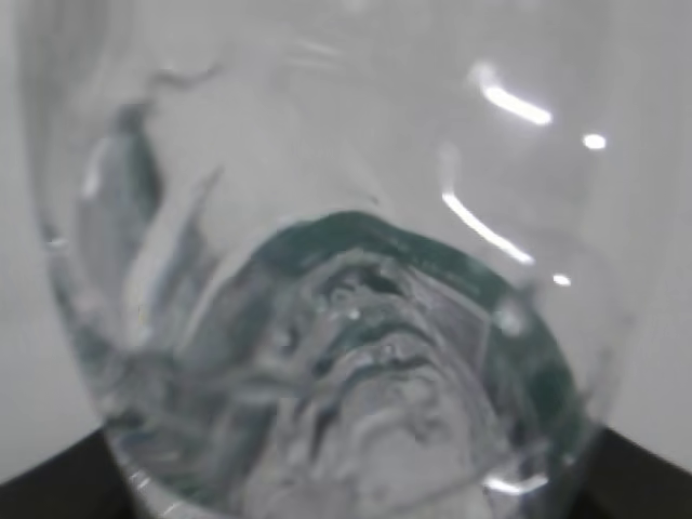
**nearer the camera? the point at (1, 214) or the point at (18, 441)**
The point at (18, 441) is closer.

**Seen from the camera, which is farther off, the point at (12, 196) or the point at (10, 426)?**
I think the point at (12, 196).

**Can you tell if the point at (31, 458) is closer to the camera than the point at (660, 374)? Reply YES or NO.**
YES.

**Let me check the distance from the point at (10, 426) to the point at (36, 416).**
~12 millimetres

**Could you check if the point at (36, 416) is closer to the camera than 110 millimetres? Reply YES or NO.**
NO.

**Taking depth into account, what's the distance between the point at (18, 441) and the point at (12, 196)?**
Straight line: 125 millimetres.

